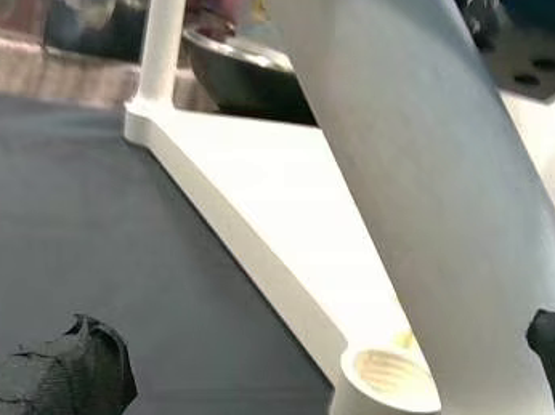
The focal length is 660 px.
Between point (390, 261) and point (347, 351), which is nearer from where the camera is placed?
point (390, 261)

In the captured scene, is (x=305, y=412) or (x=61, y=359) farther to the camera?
(x=305, y=412)

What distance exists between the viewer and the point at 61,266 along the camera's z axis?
16.77 inches

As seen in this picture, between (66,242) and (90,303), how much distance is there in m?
0.085

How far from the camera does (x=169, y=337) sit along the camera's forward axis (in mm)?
376

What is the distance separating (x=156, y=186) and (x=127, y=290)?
211 millimetres

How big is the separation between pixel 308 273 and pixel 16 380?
0.372 m

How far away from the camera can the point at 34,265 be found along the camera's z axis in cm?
42.1

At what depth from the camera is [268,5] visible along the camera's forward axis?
0.185 m

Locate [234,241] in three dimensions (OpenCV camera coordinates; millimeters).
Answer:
(-33, 27, 504)

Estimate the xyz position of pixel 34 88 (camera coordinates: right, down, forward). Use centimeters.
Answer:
(-41.0, -19.8, 113.2)

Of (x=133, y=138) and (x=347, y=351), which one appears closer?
(x=347, y=351)

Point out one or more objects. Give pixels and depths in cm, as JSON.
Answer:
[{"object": "round empty threaded socket", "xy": [388, 382], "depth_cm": 33.4}]

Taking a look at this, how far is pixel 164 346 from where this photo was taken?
0.366m

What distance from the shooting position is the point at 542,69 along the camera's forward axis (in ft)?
0.591

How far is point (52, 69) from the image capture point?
1.134 meters

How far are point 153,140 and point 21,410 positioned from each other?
25.96 inches

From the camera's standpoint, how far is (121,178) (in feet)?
2.011
